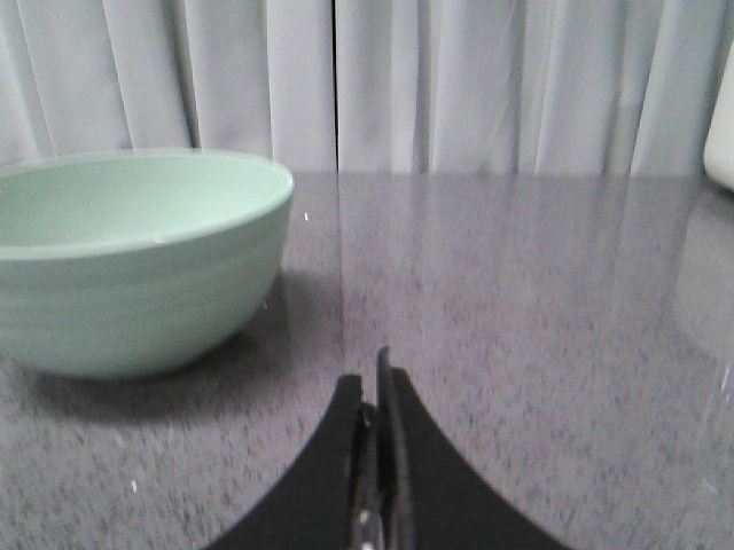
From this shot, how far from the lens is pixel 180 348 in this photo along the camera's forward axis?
283mm

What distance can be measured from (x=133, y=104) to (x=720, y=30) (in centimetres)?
72.2

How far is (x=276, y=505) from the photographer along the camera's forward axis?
7.0 centimetres

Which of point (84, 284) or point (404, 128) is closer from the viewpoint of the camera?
point (84, 284)

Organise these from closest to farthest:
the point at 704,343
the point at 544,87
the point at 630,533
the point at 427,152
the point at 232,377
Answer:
the point at 630,533, the point at 232,377, the point at 704,343, the point at 544,87, the point at 427,152

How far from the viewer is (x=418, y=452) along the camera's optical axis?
0.270 ft

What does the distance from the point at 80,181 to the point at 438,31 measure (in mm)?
462

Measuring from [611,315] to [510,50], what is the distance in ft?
1.36

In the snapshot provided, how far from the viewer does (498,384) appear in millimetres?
308

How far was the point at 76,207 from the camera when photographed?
389mm

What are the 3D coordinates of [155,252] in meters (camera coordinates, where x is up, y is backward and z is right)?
(0.004, -0.242, -0.089)

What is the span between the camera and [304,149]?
758 mm

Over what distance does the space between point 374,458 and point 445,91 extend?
0.66 metres

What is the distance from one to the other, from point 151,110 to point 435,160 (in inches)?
14.96

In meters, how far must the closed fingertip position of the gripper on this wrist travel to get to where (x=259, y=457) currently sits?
0.16

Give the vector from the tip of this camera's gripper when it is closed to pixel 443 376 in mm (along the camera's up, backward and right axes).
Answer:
(-32, -199, 42)

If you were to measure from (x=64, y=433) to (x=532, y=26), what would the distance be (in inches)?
25.05

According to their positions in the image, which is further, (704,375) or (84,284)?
(704,375)

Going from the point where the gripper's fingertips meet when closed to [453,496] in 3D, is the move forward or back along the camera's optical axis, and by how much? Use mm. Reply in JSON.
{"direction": "back", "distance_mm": 46}

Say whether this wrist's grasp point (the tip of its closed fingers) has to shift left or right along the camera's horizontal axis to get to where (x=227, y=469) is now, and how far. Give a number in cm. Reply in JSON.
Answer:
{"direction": "left", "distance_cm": 6.3}

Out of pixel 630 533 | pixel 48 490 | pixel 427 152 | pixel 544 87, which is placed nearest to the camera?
pixel 630 533

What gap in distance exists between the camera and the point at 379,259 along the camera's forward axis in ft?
1.56

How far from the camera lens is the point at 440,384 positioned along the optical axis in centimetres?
30.9

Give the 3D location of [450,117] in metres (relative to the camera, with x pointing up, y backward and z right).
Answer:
(0.183, -0.716, 0.110)

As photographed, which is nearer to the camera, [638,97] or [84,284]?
[84,284]

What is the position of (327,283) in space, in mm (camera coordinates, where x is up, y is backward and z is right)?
(-17, -432, -28)

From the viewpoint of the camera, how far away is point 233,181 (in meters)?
0.40
